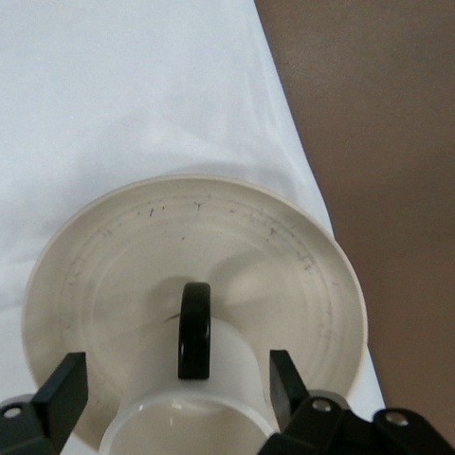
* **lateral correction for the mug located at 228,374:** Right
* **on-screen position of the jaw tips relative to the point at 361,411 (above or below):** Above
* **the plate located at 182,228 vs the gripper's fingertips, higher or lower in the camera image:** Higher
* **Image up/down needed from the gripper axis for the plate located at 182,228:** Up
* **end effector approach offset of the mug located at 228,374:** 5 cm
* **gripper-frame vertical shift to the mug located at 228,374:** 3 cm down
